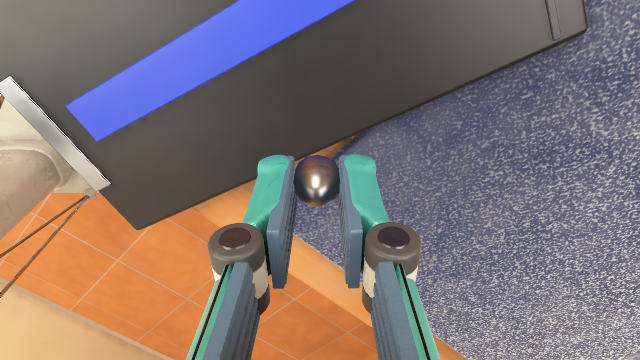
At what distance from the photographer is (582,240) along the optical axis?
27.4cm

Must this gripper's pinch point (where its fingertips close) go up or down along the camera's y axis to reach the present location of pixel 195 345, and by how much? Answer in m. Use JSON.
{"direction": "down", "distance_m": 0.025}

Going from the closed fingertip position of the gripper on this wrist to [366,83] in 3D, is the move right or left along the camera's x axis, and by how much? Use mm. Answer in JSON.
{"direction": "right", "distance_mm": 26}

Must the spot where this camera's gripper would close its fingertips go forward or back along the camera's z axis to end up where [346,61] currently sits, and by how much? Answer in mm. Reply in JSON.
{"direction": "forward", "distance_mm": 63}

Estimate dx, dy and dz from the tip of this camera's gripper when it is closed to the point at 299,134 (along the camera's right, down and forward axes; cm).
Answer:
(-1.1, -3.6, 8.6)

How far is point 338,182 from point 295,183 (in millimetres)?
16

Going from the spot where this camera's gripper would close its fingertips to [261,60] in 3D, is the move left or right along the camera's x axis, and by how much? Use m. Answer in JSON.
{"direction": "left", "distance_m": 0.030}

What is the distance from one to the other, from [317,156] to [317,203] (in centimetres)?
1.9

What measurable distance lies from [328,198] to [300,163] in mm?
18

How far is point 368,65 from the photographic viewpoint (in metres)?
0.200

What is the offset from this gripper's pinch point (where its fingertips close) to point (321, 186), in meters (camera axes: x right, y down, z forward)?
(0.002, -0.006, -0.003)

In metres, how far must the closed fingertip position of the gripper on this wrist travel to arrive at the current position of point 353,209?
0.025

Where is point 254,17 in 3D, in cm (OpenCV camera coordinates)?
(-3.3, -8.1, 18.8)

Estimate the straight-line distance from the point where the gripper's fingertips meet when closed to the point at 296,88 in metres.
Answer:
0.094

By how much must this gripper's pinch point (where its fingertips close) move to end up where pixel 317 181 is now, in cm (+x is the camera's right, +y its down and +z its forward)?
(0.0, -0.8, -0.3)

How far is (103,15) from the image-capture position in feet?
0.630

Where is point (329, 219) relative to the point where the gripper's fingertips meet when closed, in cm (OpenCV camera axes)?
(0.8, 1.9, 13.1)

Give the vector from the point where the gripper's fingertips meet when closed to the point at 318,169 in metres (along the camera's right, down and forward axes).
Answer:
(0.001, -0.013, -0.001)

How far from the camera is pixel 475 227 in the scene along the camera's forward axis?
0.269 meters

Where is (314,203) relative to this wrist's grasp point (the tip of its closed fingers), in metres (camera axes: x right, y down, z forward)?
(-0.001, 0.000, -0.002)
